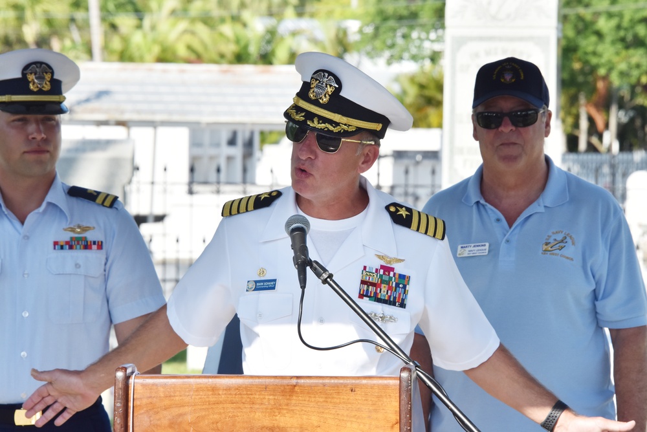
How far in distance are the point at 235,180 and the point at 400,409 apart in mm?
32636

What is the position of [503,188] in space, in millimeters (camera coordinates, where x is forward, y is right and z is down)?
(6297, 706, -108)

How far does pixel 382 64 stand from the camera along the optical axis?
7294 cm

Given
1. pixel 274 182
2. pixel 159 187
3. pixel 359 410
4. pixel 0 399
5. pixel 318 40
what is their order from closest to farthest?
pixel 359 410 → pixel 0 399 → pixel 274 182 → pixel 159 187 → pixel 318 40

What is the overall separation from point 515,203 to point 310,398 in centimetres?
285

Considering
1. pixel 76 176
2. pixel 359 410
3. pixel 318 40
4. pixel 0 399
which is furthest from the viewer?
pixel 318 40

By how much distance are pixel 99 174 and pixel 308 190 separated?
6.86 m

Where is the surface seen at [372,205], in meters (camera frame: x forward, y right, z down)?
(5.00, 0.15, -0.03)

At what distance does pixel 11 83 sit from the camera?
6.23 metres

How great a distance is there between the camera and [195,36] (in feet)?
181

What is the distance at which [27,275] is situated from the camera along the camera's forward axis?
604cm

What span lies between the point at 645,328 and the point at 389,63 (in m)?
51.5

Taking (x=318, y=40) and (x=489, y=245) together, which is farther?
(x=318, y=40)

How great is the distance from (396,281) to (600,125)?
221ft

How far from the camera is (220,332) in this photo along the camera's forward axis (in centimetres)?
497

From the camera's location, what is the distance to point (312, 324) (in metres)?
4.60

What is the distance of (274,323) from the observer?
15.1 feet

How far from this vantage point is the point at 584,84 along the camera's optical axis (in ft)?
176

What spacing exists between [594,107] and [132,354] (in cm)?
6599

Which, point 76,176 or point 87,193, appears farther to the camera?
point 76,176

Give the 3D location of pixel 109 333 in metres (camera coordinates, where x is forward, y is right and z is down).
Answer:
(6.34, -0.84, 0.46)

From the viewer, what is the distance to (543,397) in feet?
15.0

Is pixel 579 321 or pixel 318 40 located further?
pixel 318 40
